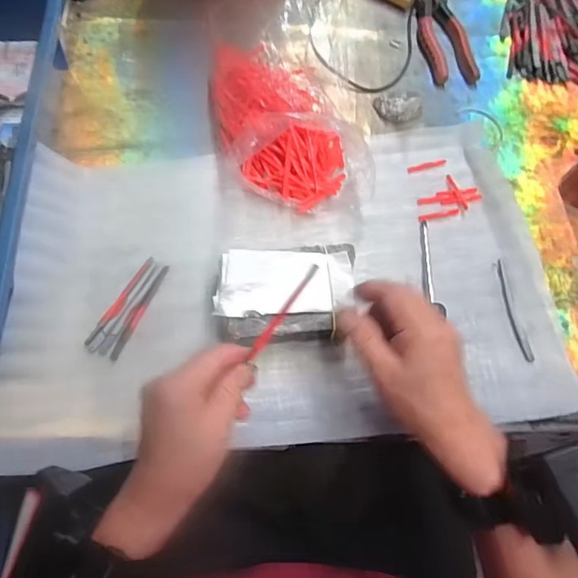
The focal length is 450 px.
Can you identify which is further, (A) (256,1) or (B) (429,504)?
(A) (256,1)

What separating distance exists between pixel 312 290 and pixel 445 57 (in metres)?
0.379

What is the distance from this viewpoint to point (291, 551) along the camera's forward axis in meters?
0.431

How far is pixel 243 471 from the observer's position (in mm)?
450

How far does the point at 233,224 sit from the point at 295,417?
20.1 cm

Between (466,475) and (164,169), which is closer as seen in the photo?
(466,475)

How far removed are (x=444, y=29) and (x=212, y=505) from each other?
0.631m

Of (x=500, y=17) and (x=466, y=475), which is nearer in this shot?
(x=466, y=475)

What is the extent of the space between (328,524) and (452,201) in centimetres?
34.8

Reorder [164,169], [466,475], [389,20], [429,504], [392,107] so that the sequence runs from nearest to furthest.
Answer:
[466,475] → [429,504] → [164,169] → [392,107] → [389,20]

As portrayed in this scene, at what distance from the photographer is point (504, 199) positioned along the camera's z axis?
514mm

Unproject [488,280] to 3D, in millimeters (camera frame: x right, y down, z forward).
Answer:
(197, -10, 479)

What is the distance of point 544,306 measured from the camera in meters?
0.479

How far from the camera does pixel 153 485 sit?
0.269 m

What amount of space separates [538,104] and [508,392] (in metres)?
0.363

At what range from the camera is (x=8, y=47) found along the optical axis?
1.668ft

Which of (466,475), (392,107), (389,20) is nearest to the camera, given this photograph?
(466,475)

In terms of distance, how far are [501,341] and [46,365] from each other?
42.2cm

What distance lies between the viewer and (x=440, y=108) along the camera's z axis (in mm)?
561

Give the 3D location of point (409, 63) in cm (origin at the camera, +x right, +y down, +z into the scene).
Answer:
(15.0, -28.7, 58.0)

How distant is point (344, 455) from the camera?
0.438 metres

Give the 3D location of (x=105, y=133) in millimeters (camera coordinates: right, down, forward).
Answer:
(-210, -178, 489)

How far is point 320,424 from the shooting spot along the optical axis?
0.406m
